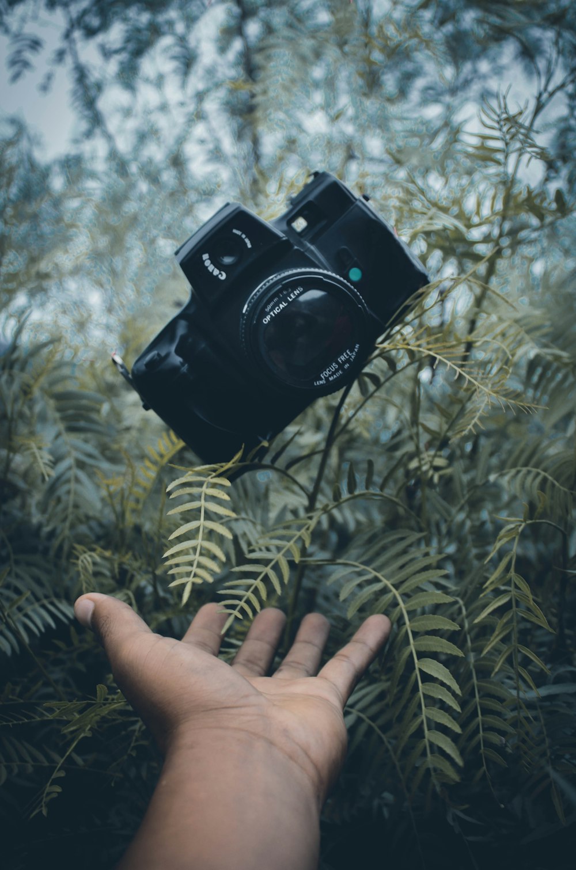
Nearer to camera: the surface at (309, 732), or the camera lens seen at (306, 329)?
surface at (309, 732)
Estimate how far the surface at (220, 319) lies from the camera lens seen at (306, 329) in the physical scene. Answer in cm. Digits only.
5.0
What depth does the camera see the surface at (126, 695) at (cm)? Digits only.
24.7
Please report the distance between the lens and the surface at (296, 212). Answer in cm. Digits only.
31.8
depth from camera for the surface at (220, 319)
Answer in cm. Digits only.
30.8
